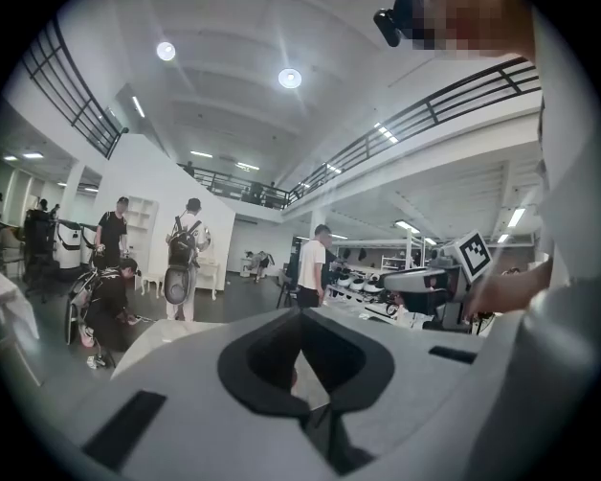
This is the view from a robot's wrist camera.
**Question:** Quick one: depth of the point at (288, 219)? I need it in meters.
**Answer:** It's roughly 4.888 m from the lens.

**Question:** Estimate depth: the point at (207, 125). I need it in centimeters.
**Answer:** 430.3 cm from the camera.

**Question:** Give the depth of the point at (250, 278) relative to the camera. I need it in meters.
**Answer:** I'd estimate 5.312 m.

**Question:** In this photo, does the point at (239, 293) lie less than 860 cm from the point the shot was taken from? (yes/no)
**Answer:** Yes.

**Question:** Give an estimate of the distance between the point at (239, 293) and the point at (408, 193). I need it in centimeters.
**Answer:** Looks like 445.4 cm.

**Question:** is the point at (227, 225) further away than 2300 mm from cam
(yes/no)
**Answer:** Yes.

